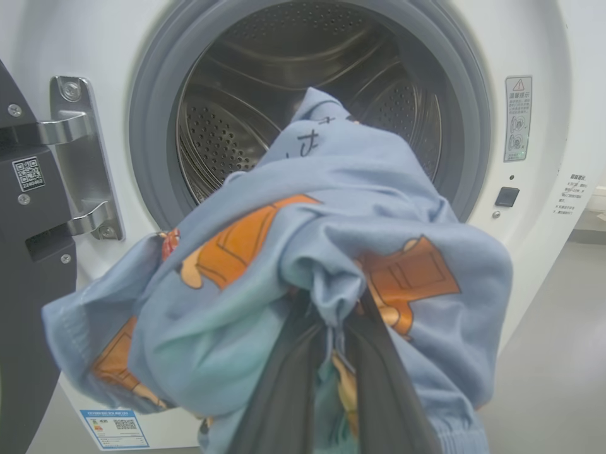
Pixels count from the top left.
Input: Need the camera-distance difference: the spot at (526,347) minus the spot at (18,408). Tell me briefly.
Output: Around 43.5 centimetres, I think.
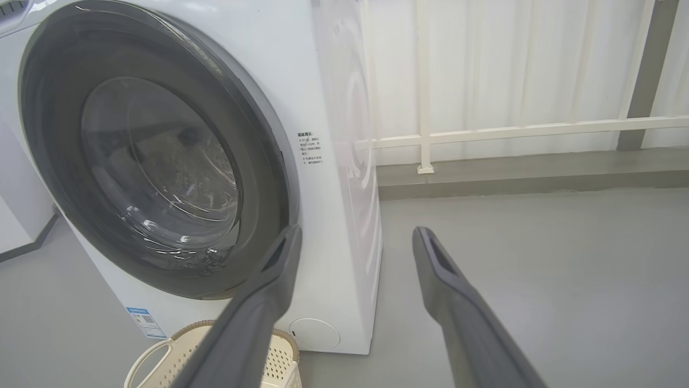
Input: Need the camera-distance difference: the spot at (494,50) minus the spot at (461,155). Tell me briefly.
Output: Around -24.6 centimetres, I think.
